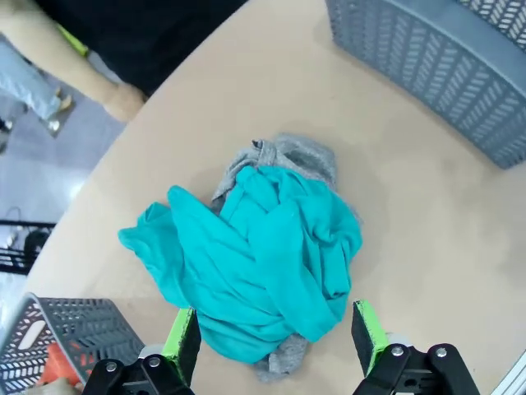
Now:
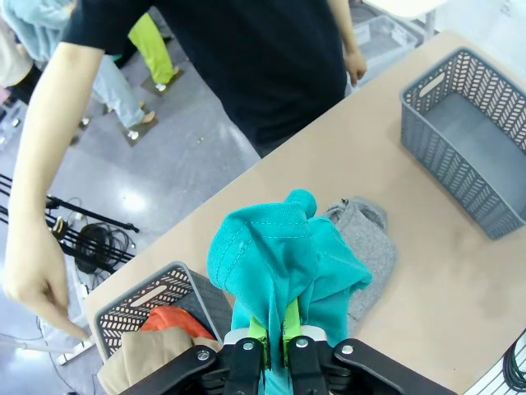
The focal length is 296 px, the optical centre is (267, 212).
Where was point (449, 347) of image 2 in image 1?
[460, 342]
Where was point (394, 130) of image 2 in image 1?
[324, 28]
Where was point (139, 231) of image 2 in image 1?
hidden
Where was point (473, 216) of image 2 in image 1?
[470, 137]
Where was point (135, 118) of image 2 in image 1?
[51, 108]
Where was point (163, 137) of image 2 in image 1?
[84, 119]
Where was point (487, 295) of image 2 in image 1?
[506, 254]
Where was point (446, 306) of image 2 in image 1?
[449, 283]
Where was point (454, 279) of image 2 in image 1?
[455, 239]
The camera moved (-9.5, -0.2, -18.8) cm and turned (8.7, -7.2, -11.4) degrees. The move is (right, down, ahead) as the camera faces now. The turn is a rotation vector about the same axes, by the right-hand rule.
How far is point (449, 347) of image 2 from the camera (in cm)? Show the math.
In image 1: (460, 342)
Lens distortion: too large to triangulate
Depth ~ 39.1 cm
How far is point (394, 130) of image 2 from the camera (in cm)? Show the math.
In image 1: (324, 28)
Lens distortion: too large to triangulate
Depth ~ 54.3 cm
